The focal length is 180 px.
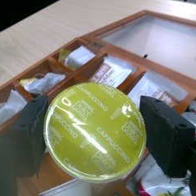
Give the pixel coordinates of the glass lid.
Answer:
(167, 43)

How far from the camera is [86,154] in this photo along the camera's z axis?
80mm

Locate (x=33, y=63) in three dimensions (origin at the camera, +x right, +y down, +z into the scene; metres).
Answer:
(-0.131, -0.071, 0.350)

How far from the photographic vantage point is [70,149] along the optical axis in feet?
0.26

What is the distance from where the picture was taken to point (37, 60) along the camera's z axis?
355 millimetres

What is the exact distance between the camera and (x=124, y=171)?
80 millimetres

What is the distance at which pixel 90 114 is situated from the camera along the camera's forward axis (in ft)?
0.28

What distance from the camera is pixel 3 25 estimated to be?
71.0 cm

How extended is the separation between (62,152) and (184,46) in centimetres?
31.7

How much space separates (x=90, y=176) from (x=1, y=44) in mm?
444

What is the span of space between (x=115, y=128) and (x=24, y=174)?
45 mm

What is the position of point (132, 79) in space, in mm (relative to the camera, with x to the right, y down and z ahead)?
(41, -22, 220)

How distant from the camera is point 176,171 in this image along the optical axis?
77mm

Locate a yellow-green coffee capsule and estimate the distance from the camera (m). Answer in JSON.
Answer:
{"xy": [94, 130], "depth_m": 0.084}

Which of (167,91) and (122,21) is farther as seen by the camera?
(122,21)

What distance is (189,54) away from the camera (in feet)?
1.02

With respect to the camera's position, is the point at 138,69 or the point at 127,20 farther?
the point at 127,20

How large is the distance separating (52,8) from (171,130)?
1.772 feet
